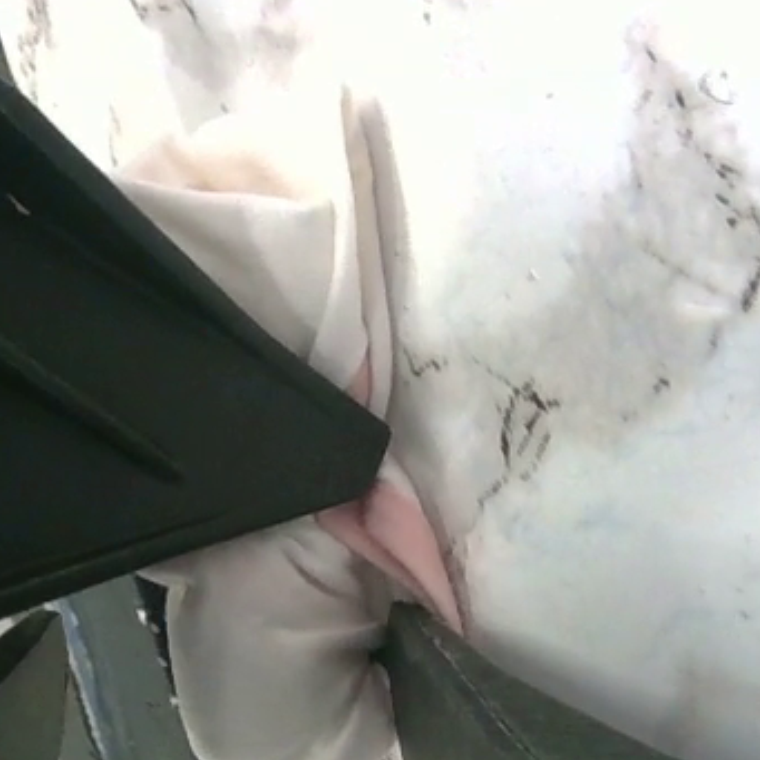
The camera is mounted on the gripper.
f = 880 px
From the end effector fingertips to the pink garment @ (277,616) it is 1.6 cm.
